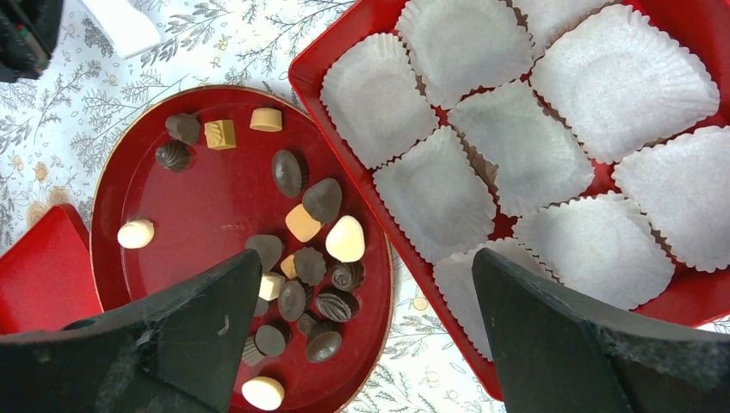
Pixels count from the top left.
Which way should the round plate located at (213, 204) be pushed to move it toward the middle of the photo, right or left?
Right.
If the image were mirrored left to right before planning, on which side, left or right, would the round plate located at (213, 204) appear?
Right.
